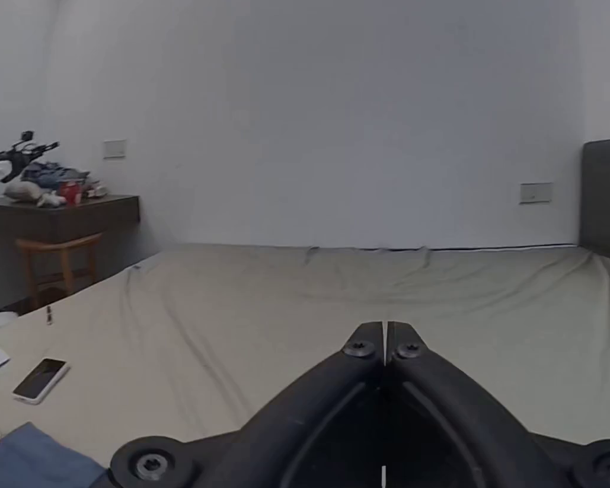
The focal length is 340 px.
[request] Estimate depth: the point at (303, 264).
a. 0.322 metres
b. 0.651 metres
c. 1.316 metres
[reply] c
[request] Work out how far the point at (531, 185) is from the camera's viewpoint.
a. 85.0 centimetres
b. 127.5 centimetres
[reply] b
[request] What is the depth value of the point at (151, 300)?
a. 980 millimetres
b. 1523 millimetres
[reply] a
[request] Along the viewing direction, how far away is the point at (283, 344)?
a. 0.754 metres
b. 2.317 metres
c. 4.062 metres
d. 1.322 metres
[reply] a
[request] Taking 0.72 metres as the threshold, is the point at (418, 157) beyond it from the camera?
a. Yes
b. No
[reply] a
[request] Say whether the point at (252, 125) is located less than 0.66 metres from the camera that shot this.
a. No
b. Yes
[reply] a
